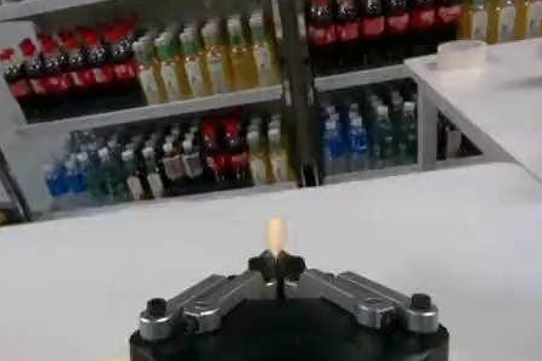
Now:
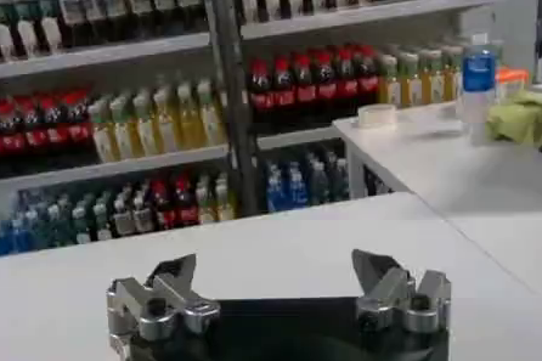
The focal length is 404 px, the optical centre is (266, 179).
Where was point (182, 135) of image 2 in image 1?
[233, 74]
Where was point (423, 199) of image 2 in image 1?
[533, 174]
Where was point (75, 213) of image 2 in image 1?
[124, 156]
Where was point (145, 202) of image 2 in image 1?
[193, 146]
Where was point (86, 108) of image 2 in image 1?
[131, 45]
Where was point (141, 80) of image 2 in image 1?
[188, 13]
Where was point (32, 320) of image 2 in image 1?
[69, 307]
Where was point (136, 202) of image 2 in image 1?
[185, 146]
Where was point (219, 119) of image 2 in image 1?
[273, 57]
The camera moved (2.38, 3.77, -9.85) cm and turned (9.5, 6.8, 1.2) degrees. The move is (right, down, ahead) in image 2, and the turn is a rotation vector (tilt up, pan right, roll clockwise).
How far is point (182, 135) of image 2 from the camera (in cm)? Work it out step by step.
Same point in image 1: (233, 74)
Lens distortion: small
Corrected for the turn = (233, 74) rotated by (-9.5, -6.8, -1.2) degrees = (184, 143)
Shift in y = 143 − 135 = 8 px, too small to triangulate
Estimated depth ≈ 135.3 cm
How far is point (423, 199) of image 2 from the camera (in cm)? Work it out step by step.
Same point in image 1: (533, 174)
Lens distortion: small
Corrected for the turn = (533, 174) rotated by (-9.5, -6.8, -1.2) degrees = (472, 235)
Shift in x = 472 − 423 = 49 px
Pixels from centre = 472 − 266 = 206 px
Depth = (focal length × move right − pixels from centre × move ahead) / shift = (404 × 2.38 − 206 × (-9.85)) / 49 = (961.52 − (-2029.1)) / 49 = 2990.62 / 49 = 61.0 cm
